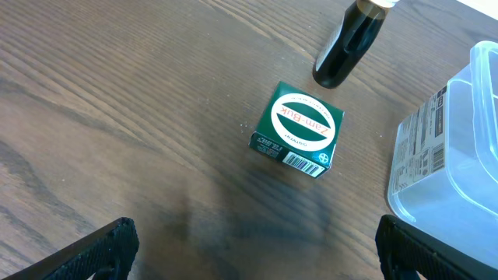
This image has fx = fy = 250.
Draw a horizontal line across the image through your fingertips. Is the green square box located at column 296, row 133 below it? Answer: Nope
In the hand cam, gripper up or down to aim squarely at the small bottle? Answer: Up
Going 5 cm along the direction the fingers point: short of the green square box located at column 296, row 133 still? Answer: Yep
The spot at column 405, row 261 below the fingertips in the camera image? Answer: Yep
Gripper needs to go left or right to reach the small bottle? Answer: Right
